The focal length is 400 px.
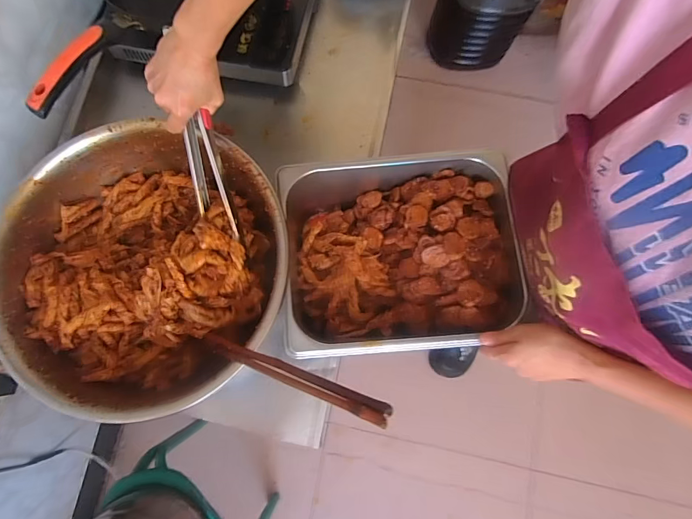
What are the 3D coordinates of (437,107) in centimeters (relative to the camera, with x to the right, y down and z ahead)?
(30.7, -52.1, 140.5)

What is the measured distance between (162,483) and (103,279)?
1.475 ft

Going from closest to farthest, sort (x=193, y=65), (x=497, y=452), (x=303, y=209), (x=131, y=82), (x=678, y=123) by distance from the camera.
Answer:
(x=678, y=123)
(x=193, y=65)
(x=303, y=209)
(x=131, y=82)
(x=497, y=452)

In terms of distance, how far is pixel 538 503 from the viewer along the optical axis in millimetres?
1177

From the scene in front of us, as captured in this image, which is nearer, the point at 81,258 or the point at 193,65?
the point at 193,65

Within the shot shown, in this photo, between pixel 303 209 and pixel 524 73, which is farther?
pixel 524 73

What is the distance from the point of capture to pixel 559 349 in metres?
0.45

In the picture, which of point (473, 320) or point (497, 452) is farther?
point (497, 452)

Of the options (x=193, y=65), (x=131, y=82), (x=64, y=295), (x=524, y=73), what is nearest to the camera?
(x=193, y=65)

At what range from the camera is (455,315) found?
0.56 m

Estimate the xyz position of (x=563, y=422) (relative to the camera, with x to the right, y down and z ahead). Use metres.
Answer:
(0.613, 0.464, 1.210)

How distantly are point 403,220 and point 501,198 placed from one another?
14.0 cm

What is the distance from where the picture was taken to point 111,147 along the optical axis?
544mm

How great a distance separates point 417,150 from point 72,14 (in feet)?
3.53

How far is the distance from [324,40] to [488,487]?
1.21 meters

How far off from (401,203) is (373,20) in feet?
1.45

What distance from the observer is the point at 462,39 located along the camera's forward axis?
4.128ft

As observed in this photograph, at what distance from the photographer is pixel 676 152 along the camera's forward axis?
0.21 m

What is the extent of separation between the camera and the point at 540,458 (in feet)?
3.92

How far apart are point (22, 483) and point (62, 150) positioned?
0.70m

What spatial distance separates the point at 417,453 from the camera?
3.812 feet

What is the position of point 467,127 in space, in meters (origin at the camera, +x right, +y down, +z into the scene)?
(0.408, -0.452, 1.409)

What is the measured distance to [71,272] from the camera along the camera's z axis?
1.736ft
